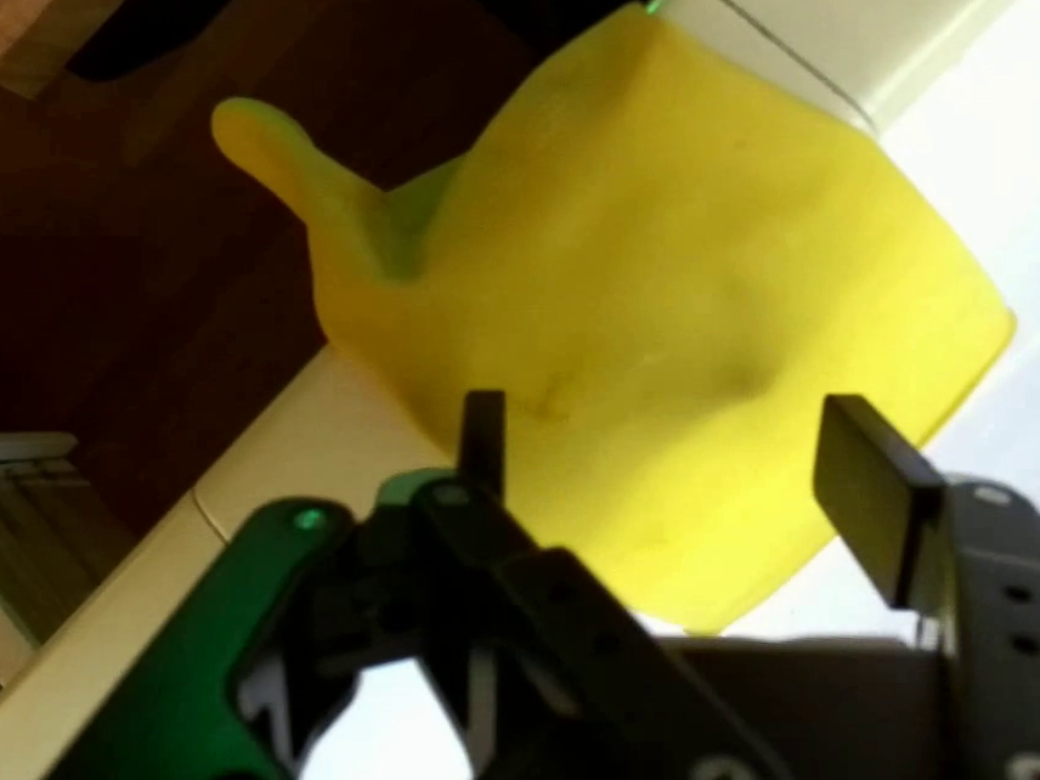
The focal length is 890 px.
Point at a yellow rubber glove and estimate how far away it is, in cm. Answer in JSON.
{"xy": [682, 271], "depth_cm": 17.5}
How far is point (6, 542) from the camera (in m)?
0.36
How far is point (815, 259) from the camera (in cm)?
17.6
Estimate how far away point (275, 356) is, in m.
1.14
